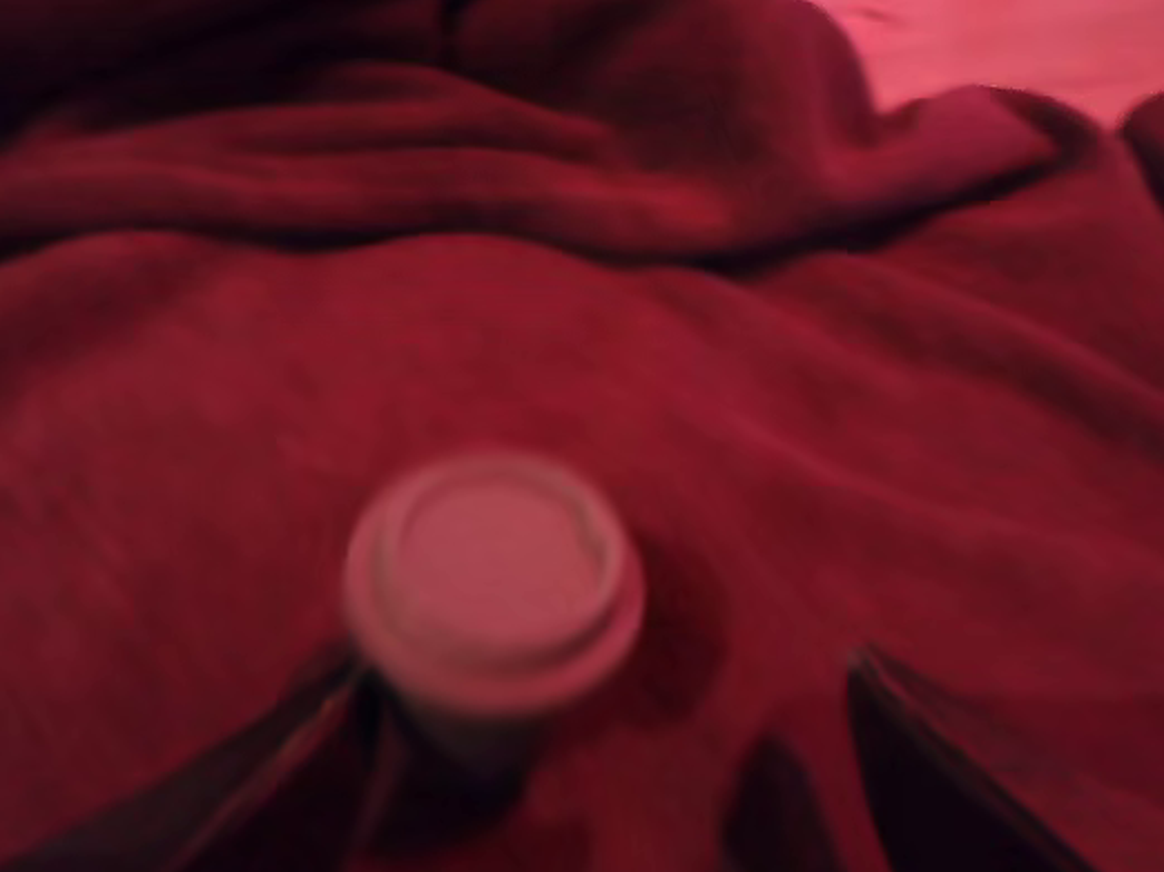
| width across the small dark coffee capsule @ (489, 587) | 3.5cm |
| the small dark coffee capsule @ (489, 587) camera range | 11.5cm |
